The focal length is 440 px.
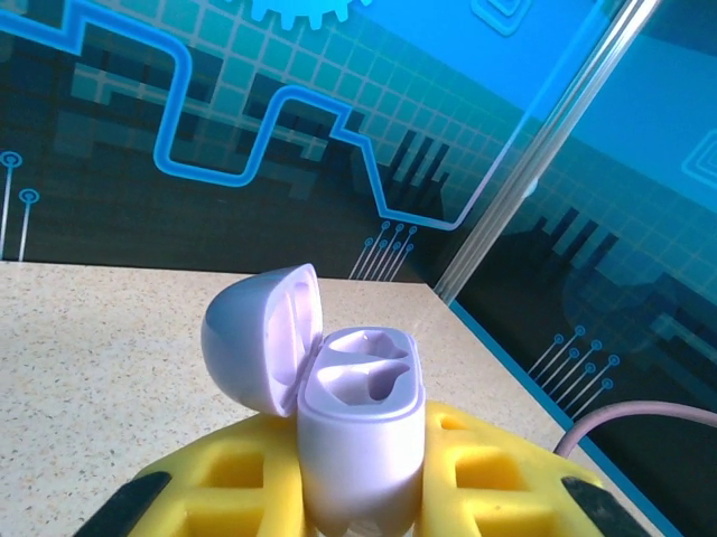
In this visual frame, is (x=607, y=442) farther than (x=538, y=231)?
No

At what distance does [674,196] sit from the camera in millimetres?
695

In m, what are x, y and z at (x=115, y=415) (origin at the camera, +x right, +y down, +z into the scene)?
(-0.225, 0.137, 0.401)

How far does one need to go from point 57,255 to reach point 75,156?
0.132 m

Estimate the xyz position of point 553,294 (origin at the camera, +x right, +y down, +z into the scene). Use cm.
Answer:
(37.6, 5.2, 83.5)

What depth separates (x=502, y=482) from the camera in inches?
2.63

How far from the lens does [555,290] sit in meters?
0.833

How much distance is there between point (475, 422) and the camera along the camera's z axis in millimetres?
77

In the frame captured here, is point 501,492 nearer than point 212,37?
Yes

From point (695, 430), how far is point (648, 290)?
0.723ft

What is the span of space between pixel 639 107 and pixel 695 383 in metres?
0.460

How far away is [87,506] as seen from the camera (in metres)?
0.332

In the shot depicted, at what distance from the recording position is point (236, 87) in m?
0.511

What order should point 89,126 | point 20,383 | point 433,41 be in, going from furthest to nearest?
point 433,41
point 89,126
point 20,383

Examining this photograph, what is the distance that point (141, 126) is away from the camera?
0.485 metres

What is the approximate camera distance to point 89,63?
42.5 centimetres

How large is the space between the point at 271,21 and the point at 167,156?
0.196 meters
